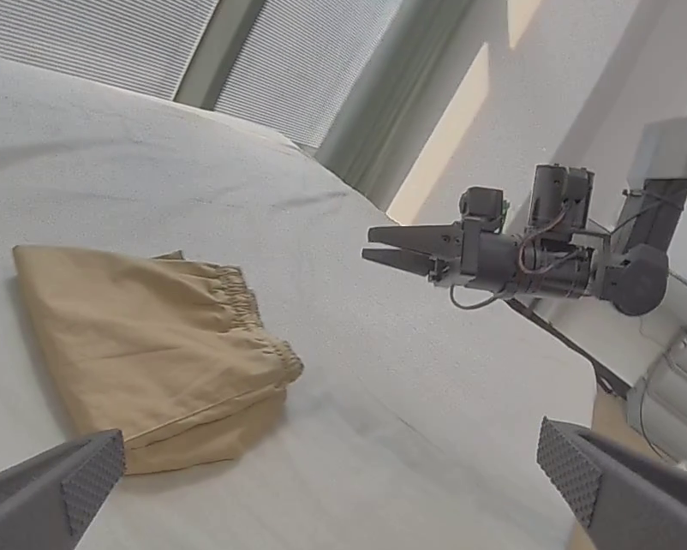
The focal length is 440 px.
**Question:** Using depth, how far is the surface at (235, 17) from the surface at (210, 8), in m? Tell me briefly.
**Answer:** Somewhere around 0.1 m.

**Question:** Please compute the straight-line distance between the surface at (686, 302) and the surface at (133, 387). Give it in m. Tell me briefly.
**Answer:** roughly 2.8 m

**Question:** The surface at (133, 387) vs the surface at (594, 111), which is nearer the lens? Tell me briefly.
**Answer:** The surface at (133, 387) is in front.

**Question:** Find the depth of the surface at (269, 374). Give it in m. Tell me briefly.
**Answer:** 0.4 m or so.

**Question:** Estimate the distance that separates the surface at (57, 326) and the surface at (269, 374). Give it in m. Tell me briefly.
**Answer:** ~0.2 m

